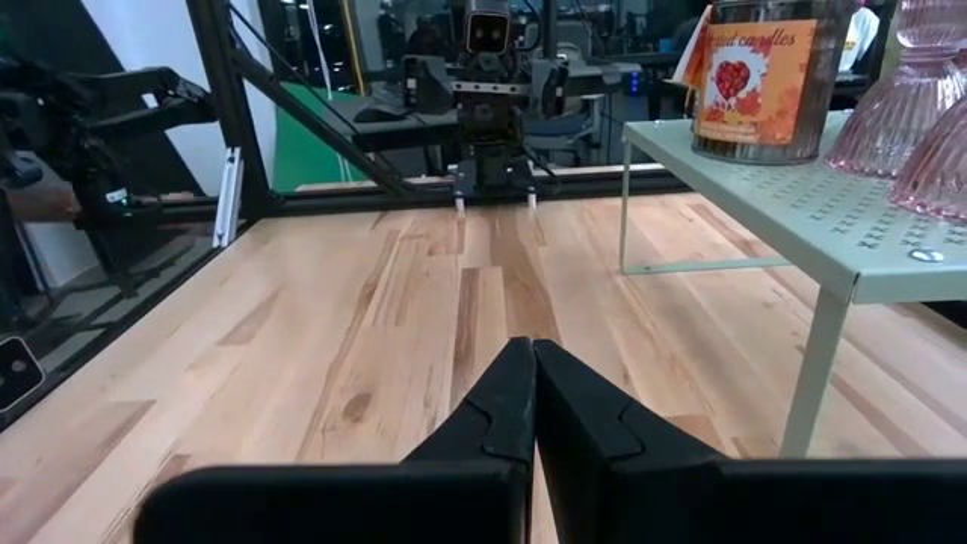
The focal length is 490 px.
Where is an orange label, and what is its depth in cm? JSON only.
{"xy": [757, 65], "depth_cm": 27.1}
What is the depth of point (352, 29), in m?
3.154
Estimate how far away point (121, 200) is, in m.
0.761
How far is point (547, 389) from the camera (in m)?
0.083
